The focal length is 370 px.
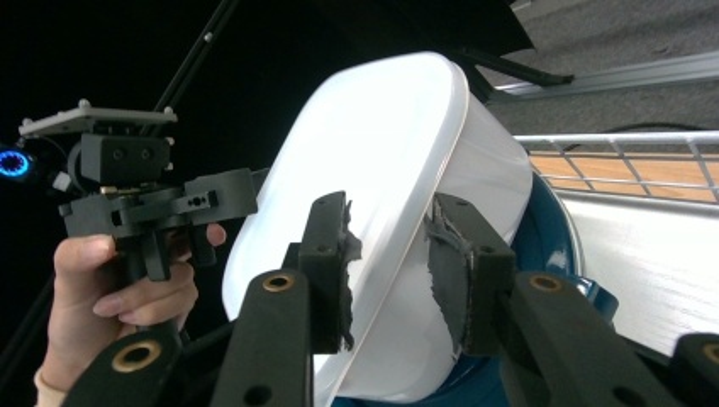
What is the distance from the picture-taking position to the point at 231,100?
109.2 cm

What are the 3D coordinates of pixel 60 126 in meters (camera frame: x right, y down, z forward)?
(-0.182, -0.047, 0.223)

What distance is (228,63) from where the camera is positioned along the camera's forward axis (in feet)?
3.484

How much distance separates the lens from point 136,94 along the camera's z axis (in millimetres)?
970

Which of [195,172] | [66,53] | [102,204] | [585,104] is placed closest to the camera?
[102,204]

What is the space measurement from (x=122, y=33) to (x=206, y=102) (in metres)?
0.249

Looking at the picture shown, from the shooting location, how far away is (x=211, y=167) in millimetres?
1115

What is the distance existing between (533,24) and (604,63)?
0.482 metres

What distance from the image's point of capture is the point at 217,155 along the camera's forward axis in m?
1.112

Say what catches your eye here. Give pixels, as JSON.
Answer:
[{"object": "tub", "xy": [382, 143]}]

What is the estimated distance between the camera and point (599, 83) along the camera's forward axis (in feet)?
4.118

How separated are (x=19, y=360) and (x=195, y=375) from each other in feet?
5.141

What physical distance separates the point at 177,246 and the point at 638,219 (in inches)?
10.32

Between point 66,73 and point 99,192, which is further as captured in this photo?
point 66,73

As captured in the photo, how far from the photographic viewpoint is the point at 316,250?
0.075 metres

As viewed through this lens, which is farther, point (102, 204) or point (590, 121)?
point (590, 121)

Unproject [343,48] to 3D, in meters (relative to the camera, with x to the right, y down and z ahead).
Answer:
(-0.053, -0.532, 1.264)

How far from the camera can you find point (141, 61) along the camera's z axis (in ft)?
3.145
